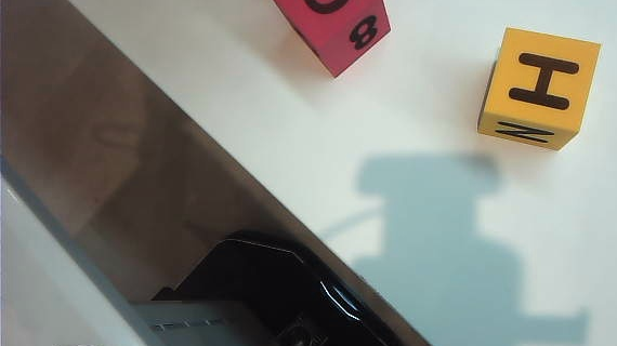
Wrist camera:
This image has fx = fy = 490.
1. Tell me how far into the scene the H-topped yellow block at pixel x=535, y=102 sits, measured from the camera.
0.261 m
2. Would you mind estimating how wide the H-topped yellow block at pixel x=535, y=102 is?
0.048 m
